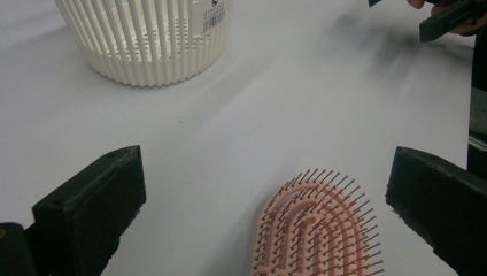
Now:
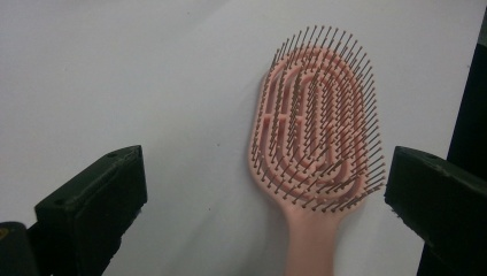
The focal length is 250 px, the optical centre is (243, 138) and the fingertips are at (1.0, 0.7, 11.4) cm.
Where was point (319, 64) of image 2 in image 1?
[320, 203]
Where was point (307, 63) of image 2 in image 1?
[306, 201]
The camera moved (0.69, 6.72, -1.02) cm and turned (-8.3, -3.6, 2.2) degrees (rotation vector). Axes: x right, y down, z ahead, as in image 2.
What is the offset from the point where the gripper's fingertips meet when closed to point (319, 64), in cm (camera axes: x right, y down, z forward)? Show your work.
Match in image 1: (320, 203)
Lens distortion: small
Without the rotation = (320, 203) rotated by (8.3, 3.6, -2.2) degrees = (337, 163)
Disparity in y = 163 - 64 = 99 px
Pixels from centre = 163 - 138 = 25 px
Depth = (focal length * move down - pixels from centre * move ahead) / disparity = (250 * 6.72 - 25 * (-1.02)) / 99 = (1680 - (-25.5)) / 99 = 1705.5 / 99 = 17.2 cm
Right of the camera = (x - centre x) * depth / focal length = (319 - 243) * 17.2 / 250 = 5.2 cm
Down from the camera = (y - centre y) * depth / focal length = (64 - 138) * 17.2 / 250 = -5.1 cm
From the fingertips = (right, down, depth) - fingertips = (5.2, -5.1, 17.2) - (1.0, 0.7, 11.4) = (4.2, -5.8, 5.8) cm
Between the fingers? no
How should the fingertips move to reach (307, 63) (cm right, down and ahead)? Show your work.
Match in image 1: (306, 201)
Lens distortion: small
Without the rotation = (306, 201) rotated by (8.3, 3.6, -2.2) degrees = (323, 162)
Disparity in y = 162 - 63 = 99 px
Pixels from centre = 162 - 138 = 24 px
Depth = (focal length * move down - pixels from centre * move ahead) / disparity = (250 * 6.72 - 24 * (-1.02)) / 99 = (1680 - (-24.48)) / 99 = 1704.48 / 99 = 17.2 cm
Right of the camera = (x - centre x) * depth / focal length = (307 - 243) * 17.2 / 250 = 4.4 cm
Down from the camera = (y - centre y) * depth / focal length = (63 - 138) * 17.2 / 250 = -5.2 cm
From the fingertips = (right, down, depth) - fingertips = (4.4, -5.2, 17.2) - (1.0, 0.7, 11.4) = (3.4, -5.9, 5.8) cm
Between the fingers? no
